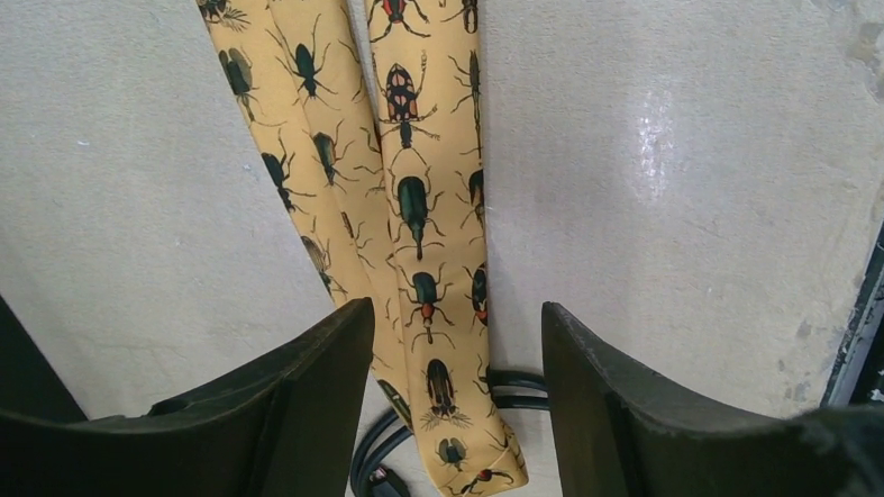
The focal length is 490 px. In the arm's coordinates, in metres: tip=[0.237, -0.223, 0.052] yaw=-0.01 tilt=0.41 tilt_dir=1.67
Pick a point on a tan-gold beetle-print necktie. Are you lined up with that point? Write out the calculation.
Tan-gold beetle-print necktie: pixel (376, 175)
Where the gripper would land: (465, 253)
Offset right in the picture ≈ -0.031 m
Offset up in the picture ≈ 0.030 m
Picture right, in the arm's axes = (cos(yaw), sin(yaw)) = (cos(-0.01), sin(-0.01)) = (1.000, -0.010)
Picture up, in the arm's axes = (-sin(yaw), cos(yaw)) = (0.010, 1.000)
Move = offset right * picture right + offset up * picture up = -0.031 * (1.000, -0.010) + 0.030 * (0.010, 1.000) = (-0.031, 0.030) m
New position = tip + move = (0.237, -0.223) + (-0.031, 0.030) = (0.206, -0.193) m
Length of the move = sqrt((-0.031)^2 + 0.030^2) = 0.043 m
Lined up (within 0.02 m)? 0.043 >= 0.02, so no
